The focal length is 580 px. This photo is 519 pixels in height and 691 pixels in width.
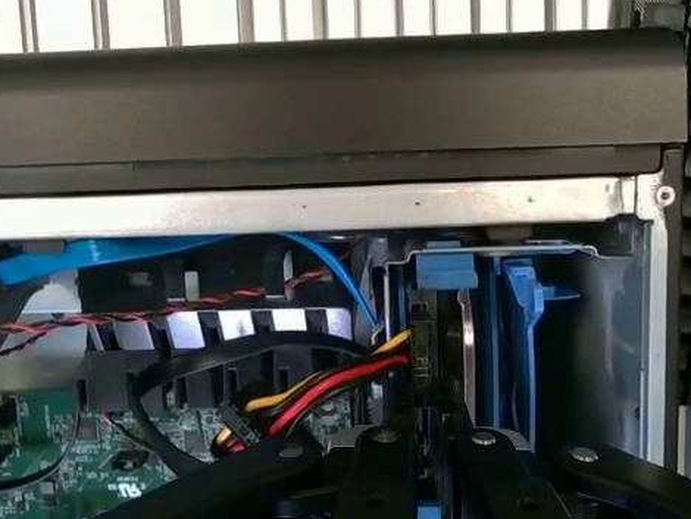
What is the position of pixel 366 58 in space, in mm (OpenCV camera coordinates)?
(5, -50, 140)

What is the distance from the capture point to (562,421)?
21.0cm

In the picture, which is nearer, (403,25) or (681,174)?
(681,174)

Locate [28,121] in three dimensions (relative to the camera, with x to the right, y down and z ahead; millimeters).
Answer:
(-79, -35, 147)

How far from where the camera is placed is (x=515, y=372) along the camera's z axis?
7.83 inches

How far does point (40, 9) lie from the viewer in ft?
1.046

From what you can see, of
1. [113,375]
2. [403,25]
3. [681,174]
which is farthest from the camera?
[403,25]

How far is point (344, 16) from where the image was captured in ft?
1.017

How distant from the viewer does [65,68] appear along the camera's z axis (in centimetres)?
14.7

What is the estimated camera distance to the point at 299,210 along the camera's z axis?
0.479 feet

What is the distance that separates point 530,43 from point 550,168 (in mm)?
32

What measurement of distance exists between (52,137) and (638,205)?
148 millimetres

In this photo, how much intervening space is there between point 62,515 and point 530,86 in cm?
33.7

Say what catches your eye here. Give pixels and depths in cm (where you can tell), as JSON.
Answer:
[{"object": "disk", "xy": [463, 347], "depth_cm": 16.7}, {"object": "open computer case", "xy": [290, 113], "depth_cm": 14.1}, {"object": "green motherboard", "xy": [25, 450], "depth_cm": 33.0}, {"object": "blue cable", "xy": [99, 259]}]

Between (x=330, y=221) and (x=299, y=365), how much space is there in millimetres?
101

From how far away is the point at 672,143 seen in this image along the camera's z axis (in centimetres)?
13.6

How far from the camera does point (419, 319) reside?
16.4 cm

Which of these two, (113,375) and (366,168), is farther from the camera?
(113,375)
